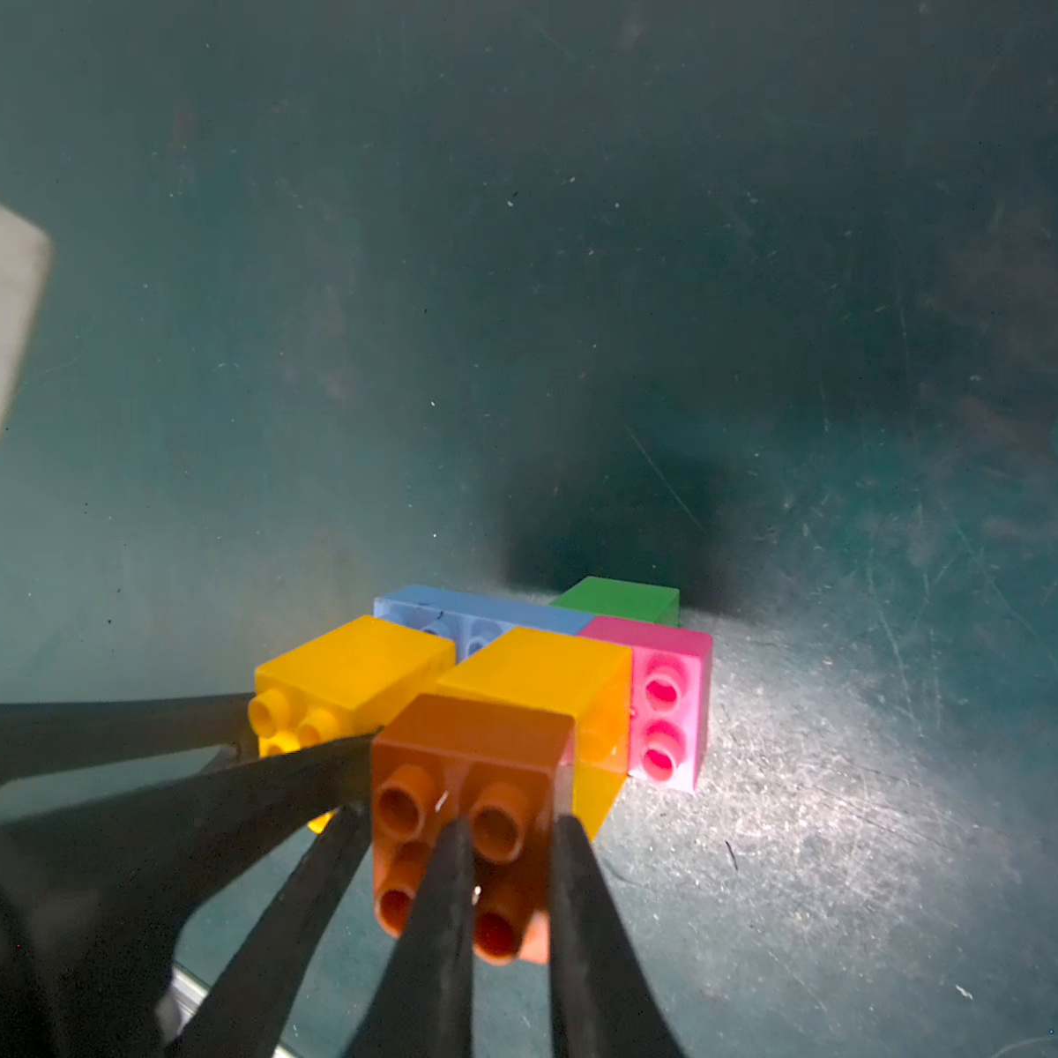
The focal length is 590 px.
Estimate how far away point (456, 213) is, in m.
0.215
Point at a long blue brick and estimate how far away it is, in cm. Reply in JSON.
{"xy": [468, 619], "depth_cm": 15.8}
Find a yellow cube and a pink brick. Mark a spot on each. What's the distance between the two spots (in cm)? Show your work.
Yellow cube: at (532, 670), depth ≈ 11.9 cm
Pink brick: at (668, 651), depth ≈ 12.9 cm
Offset across the image ≈ 3.0 cm
Depth offset = 12.9 - 11.9 = 1.0 cm
Total distance = sqrt(offset across the image^2 + depth offset^2) = sqrt(3.0^2 + 1.0^2) = 3.2 cm
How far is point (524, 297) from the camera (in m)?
0.207
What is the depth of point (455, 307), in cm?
21.8
